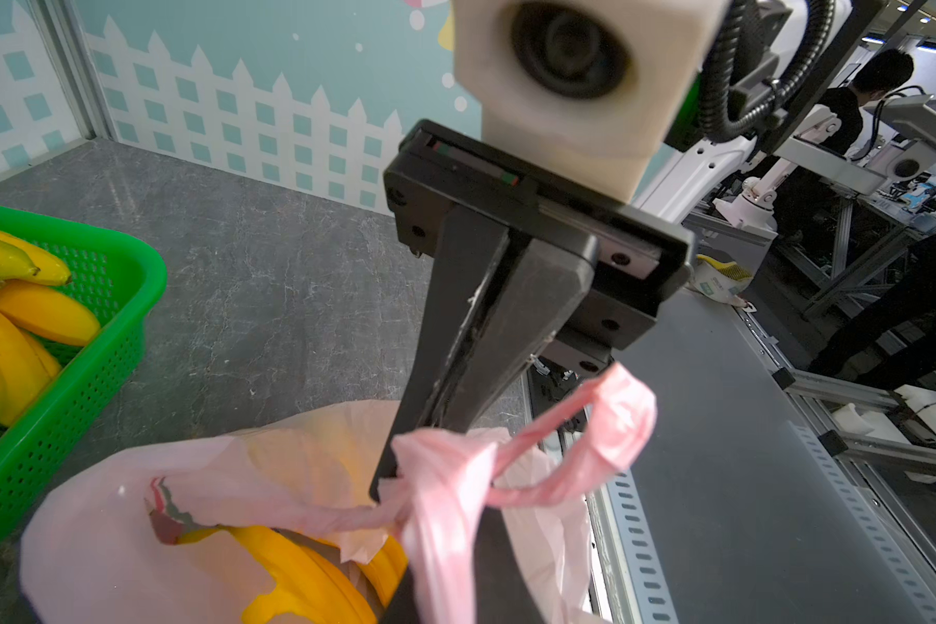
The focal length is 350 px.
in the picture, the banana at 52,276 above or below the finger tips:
above
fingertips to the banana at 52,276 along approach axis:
20.3 cm
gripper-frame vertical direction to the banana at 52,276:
down
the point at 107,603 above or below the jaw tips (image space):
below
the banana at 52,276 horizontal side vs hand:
left
